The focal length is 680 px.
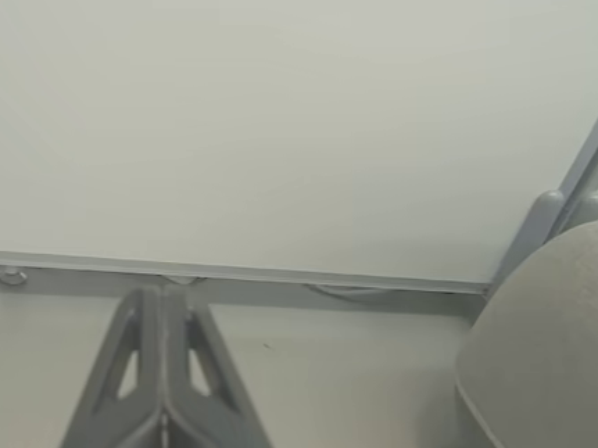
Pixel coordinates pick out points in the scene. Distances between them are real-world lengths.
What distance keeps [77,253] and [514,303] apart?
49.9 cm

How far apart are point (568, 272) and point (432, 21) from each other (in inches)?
12.46

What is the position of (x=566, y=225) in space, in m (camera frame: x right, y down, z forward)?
(0.375, 0.004, 1.042)

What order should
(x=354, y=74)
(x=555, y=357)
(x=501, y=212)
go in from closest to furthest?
(x=555, y=357)
(x=354, y=74)
(x=501, y=212)

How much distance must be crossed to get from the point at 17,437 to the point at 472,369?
48.4 cm

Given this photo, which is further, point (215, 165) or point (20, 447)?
point (215, 165)

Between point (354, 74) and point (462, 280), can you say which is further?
point (462, 280)

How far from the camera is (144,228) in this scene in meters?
0.831

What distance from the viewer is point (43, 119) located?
2.340 feet

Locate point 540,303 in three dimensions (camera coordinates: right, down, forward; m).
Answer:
(0.225, 0.076, 0.684)

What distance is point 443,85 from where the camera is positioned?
85.4cm

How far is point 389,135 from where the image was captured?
870mm

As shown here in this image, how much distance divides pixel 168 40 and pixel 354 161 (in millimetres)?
285

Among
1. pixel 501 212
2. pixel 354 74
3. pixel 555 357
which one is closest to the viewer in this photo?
pixel 555 357

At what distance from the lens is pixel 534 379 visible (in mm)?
667

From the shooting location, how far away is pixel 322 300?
3.443ft

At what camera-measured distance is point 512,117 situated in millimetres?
913

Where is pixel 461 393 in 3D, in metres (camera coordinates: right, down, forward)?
(0.173, 0.184, 0.766)

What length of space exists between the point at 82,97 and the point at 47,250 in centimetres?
20.7

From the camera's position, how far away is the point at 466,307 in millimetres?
1152

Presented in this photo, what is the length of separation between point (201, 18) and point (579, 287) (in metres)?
0.446

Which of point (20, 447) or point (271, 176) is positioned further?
point (271, 176)

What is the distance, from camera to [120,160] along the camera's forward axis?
770 mm
